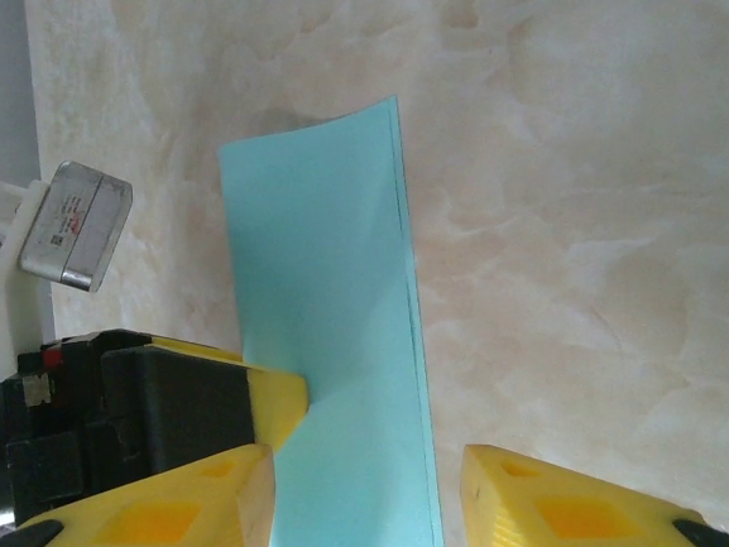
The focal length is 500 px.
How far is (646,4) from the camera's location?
116mm

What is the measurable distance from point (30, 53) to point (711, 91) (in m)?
0.64

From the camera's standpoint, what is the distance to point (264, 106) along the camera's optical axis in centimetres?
23.1

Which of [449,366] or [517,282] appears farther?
[449,366]

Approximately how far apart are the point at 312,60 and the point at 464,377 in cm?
13.9

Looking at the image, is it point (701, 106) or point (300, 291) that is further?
point (300, 291)

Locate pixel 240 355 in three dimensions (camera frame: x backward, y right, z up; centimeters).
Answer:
(-25.6, -6.4, -4.3)

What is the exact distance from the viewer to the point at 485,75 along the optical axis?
0.486 ft

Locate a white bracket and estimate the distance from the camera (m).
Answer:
(13, 292), 0.165 m

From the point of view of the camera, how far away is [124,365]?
158 millimetres

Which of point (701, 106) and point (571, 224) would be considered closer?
point (701, 106)

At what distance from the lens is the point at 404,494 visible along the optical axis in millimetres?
187

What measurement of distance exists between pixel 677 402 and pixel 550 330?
0.116 ft

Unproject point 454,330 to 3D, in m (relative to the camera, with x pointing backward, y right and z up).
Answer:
(-0.164, 0.030, -0.019)

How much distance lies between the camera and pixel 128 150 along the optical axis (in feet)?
1.18

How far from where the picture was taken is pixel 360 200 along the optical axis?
191 millimetres

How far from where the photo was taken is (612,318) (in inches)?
5.02

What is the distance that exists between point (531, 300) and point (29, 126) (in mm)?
665
